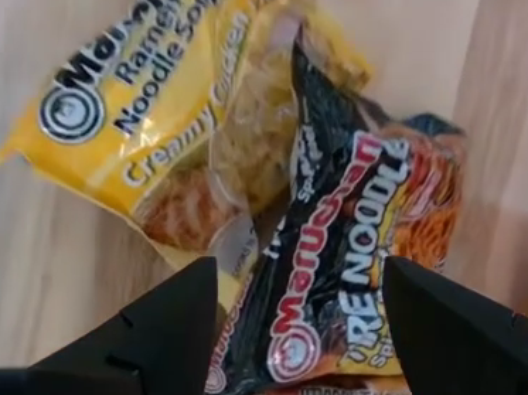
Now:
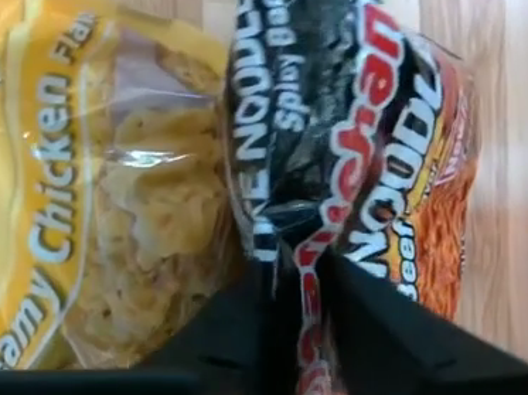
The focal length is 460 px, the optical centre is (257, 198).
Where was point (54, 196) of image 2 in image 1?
[224, 75]
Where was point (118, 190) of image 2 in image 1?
[255, 88]
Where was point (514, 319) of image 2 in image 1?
[487, 288]
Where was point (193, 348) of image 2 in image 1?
on the gripper
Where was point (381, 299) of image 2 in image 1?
on the gripper
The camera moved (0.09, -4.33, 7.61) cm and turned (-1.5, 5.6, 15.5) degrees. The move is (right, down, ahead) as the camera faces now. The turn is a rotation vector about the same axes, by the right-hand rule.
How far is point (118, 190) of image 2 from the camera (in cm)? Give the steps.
Match in image 1: (255, 88)
Lens distortion: small
Without the rotation = (255, 88) rotated by (1.5, -5.6, -15.5) degrees = (179, 85)
Parallax in y = 85 - 190 = -105 px
Pixels from centre = 85 - 198 = -113 px
Depth = (focal length * move down - pixels from centre * move ahead) / parallax = (460 * (-4.33) - (-113) * 7.61) / (-105) = (-1991.8 - (-859.93)) / (-105) = -1131.87 / (-105) = 10.8 cm
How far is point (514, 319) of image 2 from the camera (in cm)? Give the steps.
Match in image 1: (487, 288)
Lens distortion: small
Without the rotation = (487, 288) rotated by (1.5, -5.6, -15.5) degrees = (446, 216)
Parallax in y = 216 - 319 = -103 px
Pixels from centre = 216 - 198 = 18 px
Depth = (focal length * move down - pixels from centre * move ahead) / parallax = (460 * (-4.33) - 18 * 7.61) / (-103) = (-1991.8 - 136.98) / (-103) = -2128.78 / (-103) = 20.7 cm
